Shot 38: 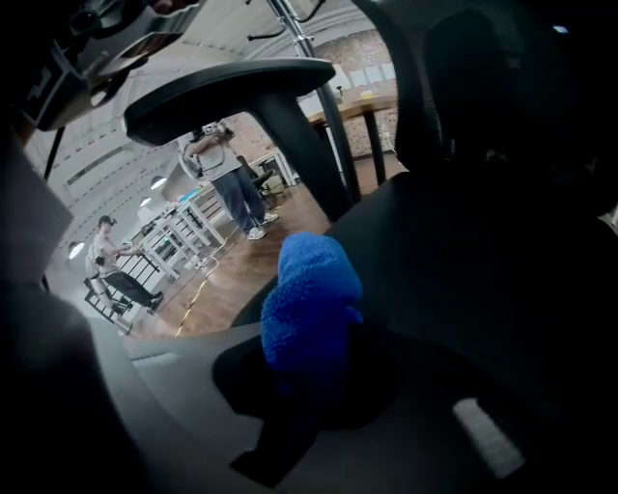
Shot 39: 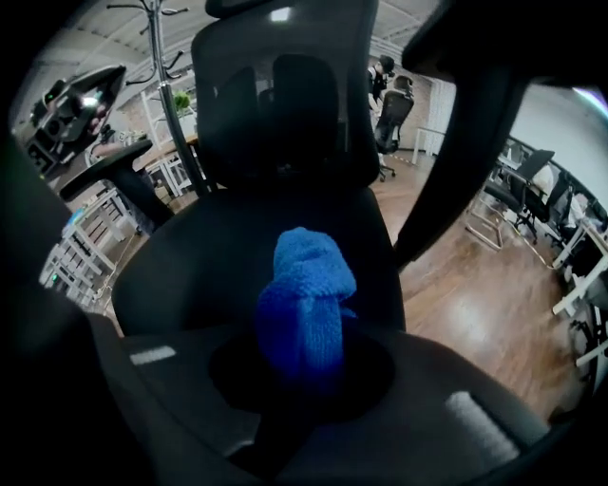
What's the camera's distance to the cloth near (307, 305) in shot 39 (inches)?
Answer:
2.5
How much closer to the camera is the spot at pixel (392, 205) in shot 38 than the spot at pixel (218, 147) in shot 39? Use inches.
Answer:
5.0
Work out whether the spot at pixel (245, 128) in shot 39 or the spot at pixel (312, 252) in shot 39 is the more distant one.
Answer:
spot at pixel (245, 128) in shot 39
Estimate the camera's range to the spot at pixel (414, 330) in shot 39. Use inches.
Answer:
21.3
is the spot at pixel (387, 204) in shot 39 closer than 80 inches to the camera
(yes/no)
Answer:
Yes.
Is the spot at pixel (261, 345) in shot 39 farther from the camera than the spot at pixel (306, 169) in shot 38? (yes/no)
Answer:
No.
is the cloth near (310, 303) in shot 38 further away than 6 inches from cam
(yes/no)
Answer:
No.
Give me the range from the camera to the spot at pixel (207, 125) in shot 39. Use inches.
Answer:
10.4
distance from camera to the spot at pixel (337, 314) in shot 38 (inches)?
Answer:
2.7
